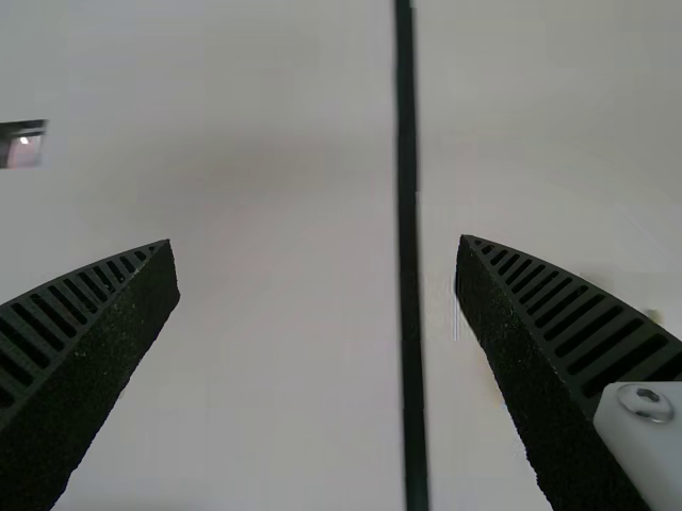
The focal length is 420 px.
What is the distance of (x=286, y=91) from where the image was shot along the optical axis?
1.285 ft

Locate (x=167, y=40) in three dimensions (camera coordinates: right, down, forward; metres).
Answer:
(-0.176, -0.217, 0.420)

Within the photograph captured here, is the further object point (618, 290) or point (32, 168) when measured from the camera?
point (32, 168)

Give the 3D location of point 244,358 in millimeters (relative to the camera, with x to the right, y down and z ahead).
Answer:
(-81, 86, 348)

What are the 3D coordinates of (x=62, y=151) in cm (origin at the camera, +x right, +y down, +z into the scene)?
(-27.7, -10.2, 41.0)

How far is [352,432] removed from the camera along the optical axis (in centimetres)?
32.7

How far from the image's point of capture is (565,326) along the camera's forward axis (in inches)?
3.10

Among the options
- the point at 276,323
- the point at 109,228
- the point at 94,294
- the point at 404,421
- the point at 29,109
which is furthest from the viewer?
the point at 29,109

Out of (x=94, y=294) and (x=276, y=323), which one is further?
(x=276, y=323)

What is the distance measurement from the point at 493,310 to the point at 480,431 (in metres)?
0.262

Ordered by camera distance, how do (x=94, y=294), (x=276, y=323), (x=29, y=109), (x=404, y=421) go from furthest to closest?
(x=29, y=109)
(x=276, y=323)
(x=404, y=421)
(x=94, y=294)

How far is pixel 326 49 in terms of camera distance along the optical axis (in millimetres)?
395

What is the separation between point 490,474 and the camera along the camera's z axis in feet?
1.018

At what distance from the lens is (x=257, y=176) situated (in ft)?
1.240

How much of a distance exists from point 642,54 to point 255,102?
0.343m

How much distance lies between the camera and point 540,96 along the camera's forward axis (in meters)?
0.360

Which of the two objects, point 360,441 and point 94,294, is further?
point 360,441

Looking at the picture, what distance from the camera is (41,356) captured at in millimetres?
74

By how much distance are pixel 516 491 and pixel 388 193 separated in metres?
0.251

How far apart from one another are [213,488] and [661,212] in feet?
1.380

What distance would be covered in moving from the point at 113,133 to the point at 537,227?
1.315ft

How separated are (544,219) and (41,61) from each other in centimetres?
52.4

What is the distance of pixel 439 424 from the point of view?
321 mm
